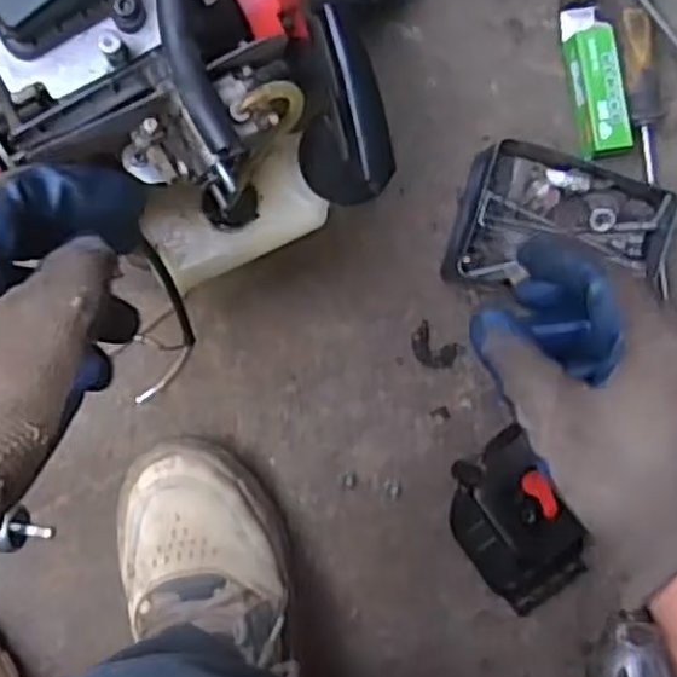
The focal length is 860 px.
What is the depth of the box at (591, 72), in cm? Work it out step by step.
Opposite edges: (580, 7), (609, 156)
Real size ≈ 10.7 cm
Size in pixels = sqrt((609 - 580)^2 + (156 - 7)^2) = 152 px
Depth = focal length * real size / size in pixels = 860 * 10.7 / 152 = 60.5 cm
